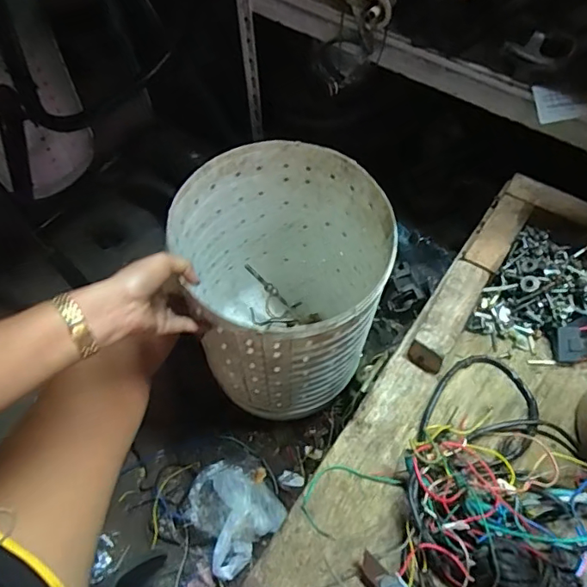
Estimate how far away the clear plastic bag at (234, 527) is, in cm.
73.4
